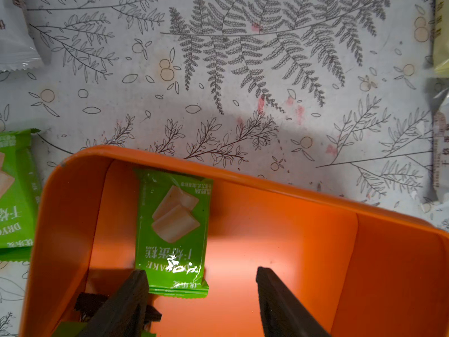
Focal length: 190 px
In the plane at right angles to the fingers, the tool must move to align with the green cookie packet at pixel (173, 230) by 1.4 cm to the left and 0.7 cm up.
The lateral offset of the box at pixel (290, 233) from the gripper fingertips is 6.8 cm to the right.
